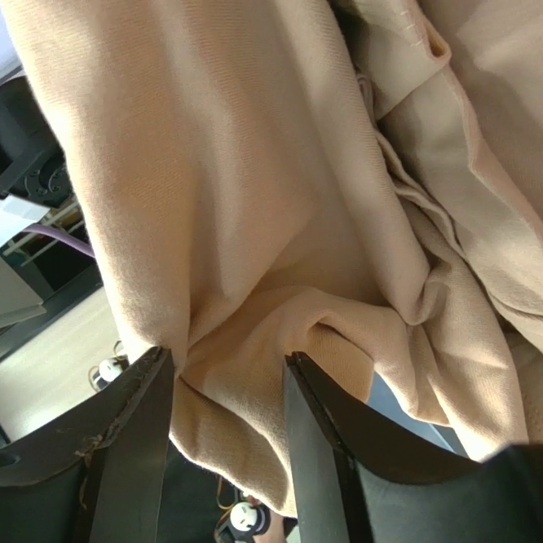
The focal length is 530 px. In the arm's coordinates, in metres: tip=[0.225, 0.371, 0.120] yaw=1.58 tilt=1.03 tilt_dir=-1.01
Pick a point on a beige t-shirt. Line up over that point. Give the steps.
Beige t-shirt: pixel (262, 184)
Where the gripper would land: (223, 352)
Error right in the picture: about -0.031 m, ignoring height (the point only appears right of the landing spot because of the viewpoint)
Error up in the picture: about 0.011 m
Picture right, in the arm's axes = (cos(yaw), sin(yaw)) = (cos(1.58), sin(1.58)) = (-0.009, 1.000)
Picture up, in the arm's axes = (-sin(yaw), cos(yaw)) = (-1.000, -0.009)
Move = error right * picture right + error up * picture up = -0.031 * (-0.009, 1.000) + 0.011 * (-1.000, -0.009) = (-0.011, -0.031) m
Target = tip + move = (0.225, 0.371) + (-0.011, -0.031) = (0.214, 0.340) m
Distance to move = sqrt((-0.011)^2 + (-0.031)^2) = 0.033 m
Lined up before the move (within 0.02 m)? 0.033 >= 0.02, so no
